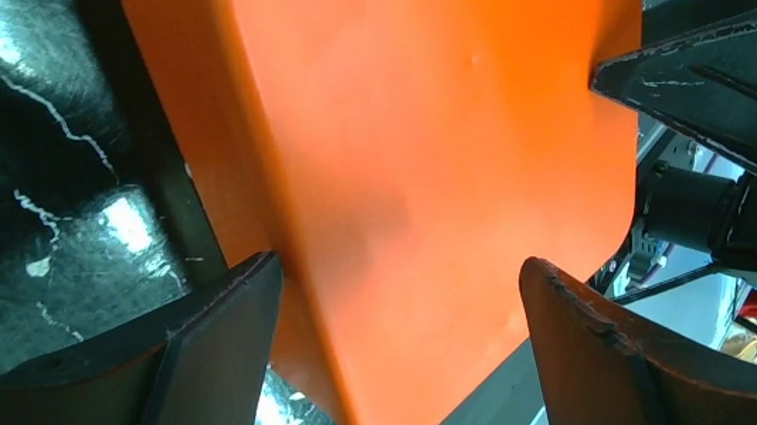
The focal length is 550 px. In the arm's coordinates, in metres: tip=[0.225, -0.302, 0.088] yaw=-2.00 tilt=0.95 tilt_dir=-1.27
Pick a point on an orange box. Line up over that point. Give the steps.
Orange box: at (373, 44)
Where the gripper would land: (369, 260)
Gap right in the image ≈ 0.000 m
Gap up in the image ≈ 0.060 m
Image right, in the arm's axes = (cos(yaw), sin(yaw)) = (cos(-2.00), sin(-2.00)) = (-0.416, -0.909)
Image up, in the arm's axes = (-sin(yaw), cos(yaw)) = (0.909, -0.416)
Move = gap right × image right + gap up × image up = 0.000 × (-0.416, -0.909) + 0.060 × (0.909, -0.416) = (0.055, -0.025) m
Goal = tip + move = (0.225, -0.302) + (0.055, -0.025) = (0.280, -0.327) m
Distance to move = √(0.055² + (-0.025)²) = 0.060 m
Lined up already (within 0.02 m)? 0.060 ≥ 0.02, so no
